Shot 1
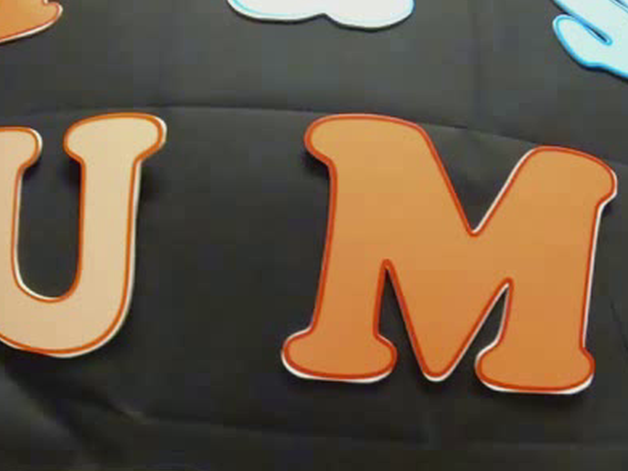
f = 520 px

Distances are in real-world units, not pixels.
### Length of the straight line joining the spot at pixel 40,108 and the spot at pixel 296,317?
Straight line: 451 millimetres.

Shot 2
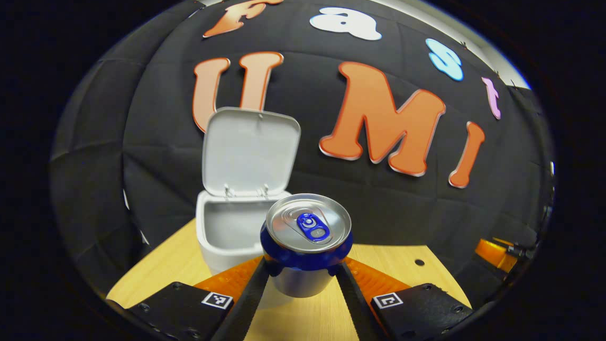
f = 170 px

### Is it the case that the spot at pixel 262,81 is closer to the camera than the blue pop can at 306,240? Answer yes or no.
No.

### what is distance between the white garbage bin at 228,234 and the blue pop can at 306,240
Around 383 millimetres, point to point.

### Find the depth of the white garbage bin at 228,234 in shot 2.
I'd estimate 385 millimetres.

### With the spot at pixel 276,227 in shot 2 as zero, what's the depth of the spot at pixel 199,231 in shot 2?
It's 92 millimetres farther away.

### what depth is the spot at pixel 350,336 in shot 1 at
Roughly 526 millimetres from the viewpoint.

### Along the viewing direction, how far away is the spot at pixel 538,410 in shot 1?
521 millimetres from the camera.

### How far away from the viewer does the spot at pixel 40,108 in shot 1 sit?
It's roughly 584 millimetres from the lens.

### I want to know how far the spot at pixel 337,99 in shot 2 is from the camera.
The spot at pixel 337,99 in shot 2 sits about 405 millimetres away.

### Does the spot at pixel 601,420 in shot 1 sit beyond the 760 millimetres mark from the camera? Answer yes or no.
No.

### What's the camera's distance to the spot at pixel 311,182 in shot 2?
Roughly 503 millimetres.

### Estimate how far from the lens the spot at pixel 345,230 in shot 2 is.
Approximately 101 millimetres.

